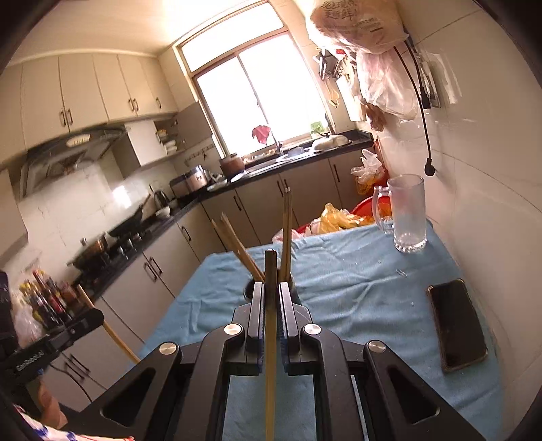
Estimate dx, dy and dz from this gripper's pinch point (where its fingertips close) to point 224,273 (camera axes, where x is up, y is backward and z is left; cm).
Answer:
(-7.9, -46.4, 12.8)

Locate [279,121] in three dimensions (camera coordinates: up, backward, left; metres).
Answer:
(1.099, -1.821, -0.122)

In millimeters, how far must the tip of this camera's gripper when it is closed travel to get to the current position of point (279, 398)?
225

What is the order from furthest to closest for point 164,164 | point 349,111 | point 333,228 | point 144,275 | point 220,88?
point 164,164, point 220,88, point 349,111, point 144,275, point 333,228

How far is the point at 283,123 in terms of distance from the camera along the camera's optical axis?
182.0cm

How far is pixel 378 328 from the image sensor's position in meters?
0.270

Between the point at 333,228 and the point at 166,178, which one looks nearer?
the point at 333,228

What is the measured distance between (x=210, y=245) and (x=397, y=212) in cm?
158.0

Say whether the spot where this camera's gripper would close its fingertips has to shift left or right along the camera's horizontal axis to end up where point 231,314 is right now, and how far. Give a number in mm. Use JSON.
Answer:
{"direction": "left", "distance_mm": 80}

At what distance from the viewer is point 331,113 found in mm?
1511

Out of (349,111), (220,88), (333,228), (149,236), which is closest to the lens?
(333,228)

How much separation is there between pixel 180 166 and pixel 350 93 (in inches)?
75.31

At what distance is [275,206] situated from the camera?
5.206 ft

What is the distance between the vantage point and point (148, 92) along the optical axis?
4.619 ft

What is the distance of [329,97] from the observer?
56.64 inches

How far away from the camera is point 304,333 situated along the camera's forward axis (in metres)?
0.077

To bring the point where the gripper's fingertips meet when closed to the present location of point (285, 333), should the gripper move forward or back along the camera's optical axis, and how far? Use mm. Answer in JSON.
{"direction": "back", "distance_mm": 51}

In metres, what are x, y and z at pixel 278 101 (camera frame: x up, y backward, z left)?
(1.282, -1.713, -0.104)

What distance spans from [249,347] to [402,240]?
0.435 metres

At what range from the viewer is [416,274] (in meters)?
0.317

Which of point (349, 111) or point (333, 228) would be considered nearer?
point (333, 228)

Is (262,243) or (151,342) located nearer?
(151,342)

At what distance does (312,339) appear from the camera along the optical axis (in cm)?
7.4

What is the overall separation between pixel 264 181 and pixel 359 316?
131.6 centimetres

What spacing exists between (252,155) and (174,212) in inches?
39.90

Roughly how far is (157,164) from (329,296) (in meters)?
2.111

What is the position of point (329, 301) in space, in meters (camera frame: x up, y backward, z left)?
(-0.126, -0.365, -0.116)
